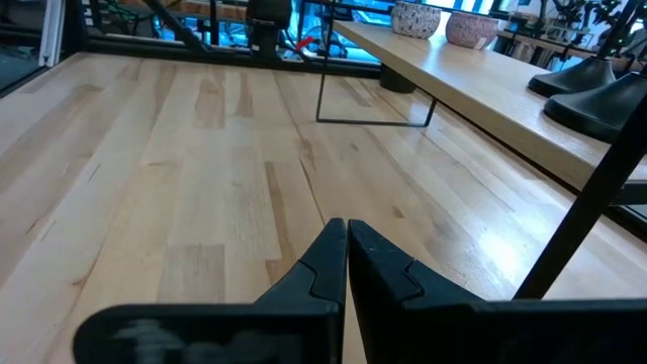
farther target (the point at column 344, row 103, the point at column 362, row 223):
the point at column 344, row 103
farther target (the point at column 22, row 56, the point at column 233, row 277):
the point at column 22, row 56
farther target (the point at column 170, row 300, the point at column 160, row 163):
the point at column 160, row 163
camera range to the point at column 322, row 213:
31.6 centimeters
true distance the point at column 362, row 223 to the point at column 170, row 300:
16.7 centimeters
